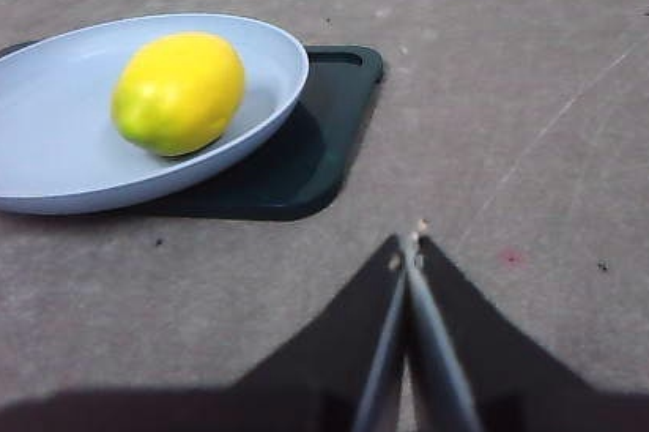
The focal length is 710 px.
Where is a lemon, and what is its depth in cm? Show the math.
Position in the image: (178, 92)
Edge pixels: (127, 65), (232, 118)
Size in pixels = √((232 - 127)² + (118 - 65)²) = 118 px
True size ≈ 5.6 cm
Depth = focal length × true size / size in pixels = 710 × 5.6 / 118 = 33.7 cm
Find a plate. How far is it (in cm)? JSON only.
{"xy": [2, 142], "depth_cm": 38.5}
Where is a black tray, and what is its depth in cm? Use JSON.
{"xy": [318, 153], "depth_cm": 36.8}
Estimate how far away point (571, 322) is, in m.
0.273
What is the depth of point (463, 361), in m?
0.085
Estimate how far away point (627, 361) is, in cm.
25.5
